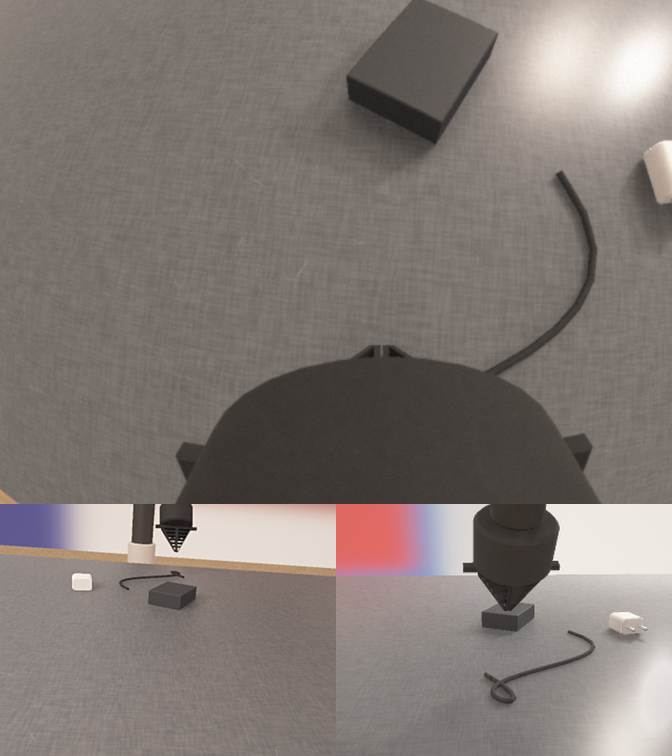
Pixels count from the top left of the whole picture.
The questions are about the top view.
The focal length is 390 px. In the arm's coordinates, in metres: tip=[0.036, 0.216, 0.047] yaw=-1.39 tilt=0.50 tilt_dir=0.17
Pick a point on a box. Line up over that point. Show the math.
Box: pixel (421, 68)
Spot straight below the gripper: (380, 347)
Gap right in the image ~ 0.025 m
Gap up in the image ~ 0.142 m
Image right, in the arm's axes = (cos(yaw), sin(yaw)) = (cos(-1.39), sin(-1.39)) = (0.180, -0.984)
Image up, in the arm's axes = (-sin(yaw), cos(yaw)) = (0.984, 0.180)
Move = gap right * image right + gap up * image up = 0.025 * (0.180, -0.984) + 0.142 * (0.984, 0.180) = (0.144, 0.001) m
Goal = tip + move = (0.036, 0.216) + (0.144, 0.001) = (0.180, 0.217) m
Distance to move = sqrt(0.144**2 + 0.001**2) = 0.144 m
Lined up to begin with (within 0.02 m)? 0.144 >= 0.02, so no
